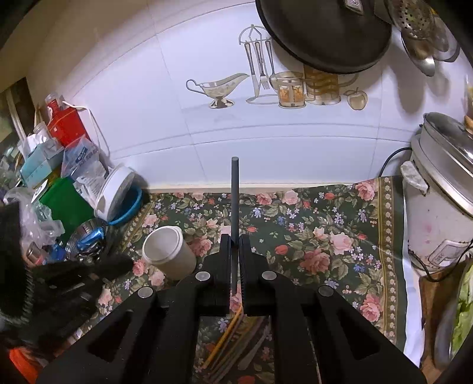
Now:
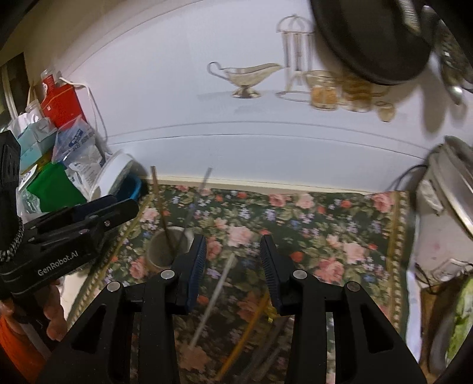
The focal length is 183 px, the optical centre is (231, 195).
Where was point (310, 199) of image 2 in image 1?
[295, 195]
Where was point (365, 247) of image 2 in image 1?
[354, 237]
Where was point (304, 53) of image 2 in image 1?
[266, 59]
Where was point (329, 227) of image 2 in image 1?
[315, 221]
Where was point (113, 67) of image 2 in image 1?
[108, 91]
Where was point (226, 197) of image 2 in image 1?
[218, 200]
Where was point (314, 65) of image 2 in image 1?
[276, 68]
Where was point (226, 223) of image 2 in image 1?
[217, 223]
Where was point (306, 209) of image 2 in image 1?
[292, 205]
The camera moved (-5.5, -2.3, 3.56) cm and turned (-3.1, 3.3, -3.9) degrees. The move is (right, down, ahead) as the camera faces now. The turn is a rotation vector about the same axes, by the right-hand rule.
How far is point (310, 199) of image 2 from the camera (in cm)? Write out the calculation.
In image 1: (295, 195)
Lens distortion: too large to triangulate
Depth ≈ 41.2 cm
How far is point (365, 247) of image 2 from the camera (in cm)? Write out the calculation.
In image 1: (354, 237)
Lens distortion: too large to triangulate
Depth ≈ 31.8 cm
